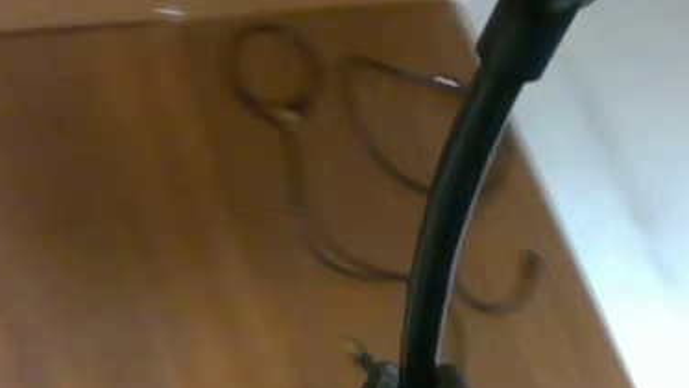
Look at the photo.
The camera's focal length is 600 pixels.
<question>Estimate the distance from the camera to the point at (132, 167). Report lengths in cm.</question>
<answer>About 60.7 centimeters.</answer>
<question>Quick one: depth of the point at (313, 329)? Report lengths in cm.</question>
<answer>Roughly 61.8 centimeters from the viewpoint.</answer>
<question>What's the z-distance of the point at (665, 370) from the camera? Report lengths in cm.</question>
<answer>I'd say 70.5 centimeters.</answer>
